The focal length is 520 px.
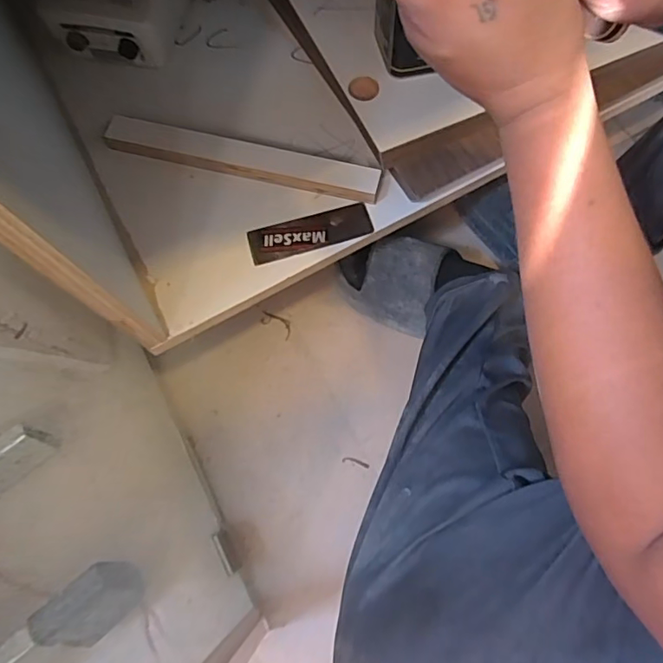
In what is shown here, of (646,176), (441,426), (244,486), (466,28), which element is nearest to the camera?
(466,28)

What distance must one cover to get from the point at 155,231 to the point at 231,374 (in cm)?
19.8

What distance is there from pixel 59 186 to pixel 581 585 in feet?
1.94

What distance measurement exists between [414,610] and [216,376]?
43.1cm

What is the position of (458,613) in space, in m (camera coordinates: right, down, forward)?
(0.067, 0.146, 0.284)

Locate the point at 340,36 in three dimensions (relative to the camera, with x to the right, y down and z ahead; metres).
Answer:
(0.010, -0.358, 0.593)

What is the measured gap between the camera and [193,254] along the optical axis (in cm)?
56.6

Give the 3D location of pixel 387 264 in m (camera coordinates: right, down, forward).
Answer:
(0.070, -0.083, 0.625)

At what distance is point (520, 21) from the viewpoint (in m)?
0.21

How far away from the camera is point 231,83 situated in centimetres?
63.3

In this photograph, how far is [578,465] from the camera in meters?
0.25

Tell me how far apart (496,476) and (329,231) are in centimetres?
31.3

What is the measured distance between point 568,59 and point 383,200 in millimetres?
352

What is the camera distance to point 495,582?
0.957 ft

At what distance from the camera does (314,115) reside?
61.4 cm

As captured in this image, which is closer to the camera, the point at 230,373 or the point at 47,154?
the point at 47,154

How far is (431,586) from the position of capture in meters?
0.30

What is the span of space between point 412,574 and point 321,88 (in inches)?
21.38

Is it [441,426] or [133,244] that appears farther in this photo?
[133,244]

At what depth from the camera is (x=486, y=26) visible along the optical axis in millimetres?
213

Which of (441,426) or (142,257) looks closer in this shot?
(441,426)

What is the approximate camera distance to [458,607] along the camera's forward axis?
28.6 cm

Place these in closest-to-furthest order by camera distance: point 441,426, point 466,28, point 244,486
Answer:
1. point 466,28
2. point 441,426
3. point 244,486
